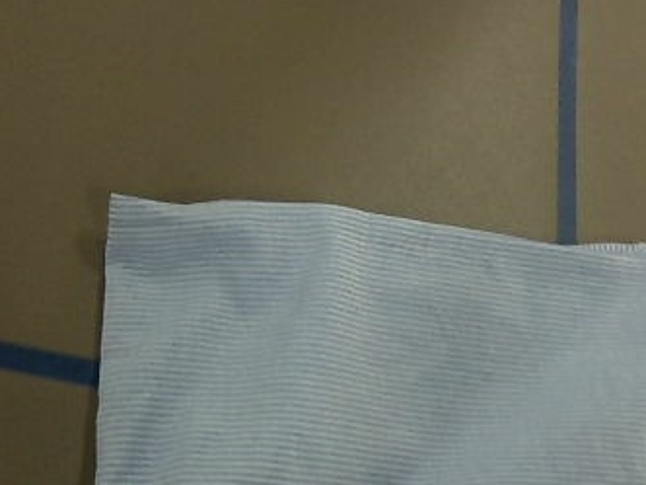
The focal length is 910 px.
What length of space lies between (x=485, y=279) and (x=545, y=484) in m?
0.088

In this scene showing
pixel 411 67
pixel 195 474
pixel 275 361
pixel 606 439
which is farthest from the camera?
pixel 411 67

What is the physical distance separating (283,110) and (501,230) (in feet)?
0.365

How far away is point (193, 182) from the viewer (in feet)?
1.231

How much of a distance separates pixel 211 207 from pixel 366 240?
6.7 centimetres

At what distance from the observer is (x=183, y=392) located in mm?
331

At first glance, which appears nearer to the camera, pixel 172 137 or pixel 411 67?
pixel 172 137

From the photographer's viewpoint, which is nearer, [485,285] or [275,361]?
[275,361]

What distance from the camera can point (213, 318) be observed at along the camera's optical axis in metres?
0.345

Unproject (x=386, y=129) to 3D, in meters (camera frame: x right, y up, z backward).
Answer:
(0.029, 0.051, -0.414)

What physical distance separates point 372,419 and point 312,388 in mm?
26

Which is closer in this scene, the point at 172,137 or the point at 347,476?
the point at 347,476

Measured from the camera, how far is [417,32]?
44.1 centimetres

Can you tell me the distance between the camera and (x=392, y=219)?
1.280ft

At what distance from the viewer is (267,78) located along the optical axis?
40.6 centimetres

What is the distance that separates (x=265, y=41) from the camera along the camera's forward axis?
1.357ft

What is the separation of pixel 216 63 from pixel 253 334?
12.7 centimetres

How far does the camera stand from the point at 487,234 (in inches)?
15.69

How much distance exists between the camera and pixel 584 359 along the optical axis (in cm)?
38.1

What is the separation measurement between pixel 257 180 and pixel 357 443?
0.389 ft

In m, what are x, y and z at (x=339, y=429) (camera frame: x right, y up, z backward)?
(0.006, -0.071, -0.341)

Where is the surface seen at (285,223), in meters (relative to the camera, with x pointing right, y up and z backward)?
(-0.016, 0.008, -0.374)

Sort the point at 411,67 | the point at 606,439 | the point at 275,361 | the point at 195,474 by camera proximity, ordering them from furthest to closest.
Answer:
1. the point at 411,67
2. the point at 606,439
3. the point at 275,361
4. the point at 195,474
